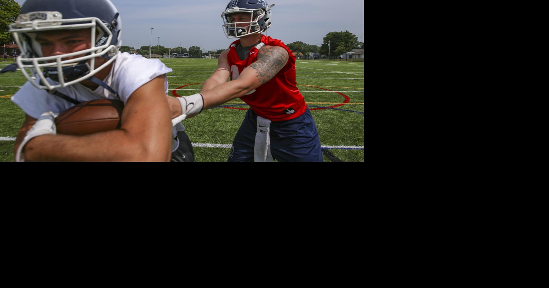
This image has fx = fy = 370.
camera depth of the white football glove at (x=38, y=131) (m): 1.0
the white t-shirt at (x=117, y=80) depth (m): 1.1
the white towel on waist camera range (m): 2.1
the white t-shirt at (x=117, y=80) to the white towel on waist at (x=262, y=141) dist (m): 1.1
